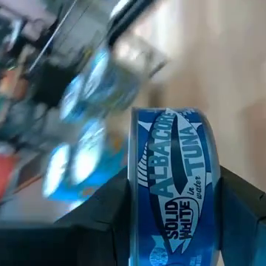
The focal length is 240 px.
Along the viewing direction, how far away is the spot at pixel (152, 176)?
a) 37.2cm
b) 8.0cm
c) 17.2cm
b) 8.0cm
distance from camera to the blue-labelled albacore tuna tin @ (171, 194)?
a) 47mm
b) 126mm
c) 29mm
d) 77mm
d) 77mm
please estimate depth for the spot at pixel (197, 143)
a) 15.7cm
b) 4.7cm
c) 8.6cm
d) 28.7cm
c) 8.6cm
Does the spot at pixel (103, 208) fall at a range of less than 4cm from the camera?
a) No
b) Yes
a) No
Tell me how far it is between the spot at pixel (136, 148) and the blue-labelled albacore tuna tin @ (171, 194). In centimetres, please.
2.0cm
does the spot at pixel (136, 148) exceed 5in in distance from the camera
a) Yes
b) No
b) No
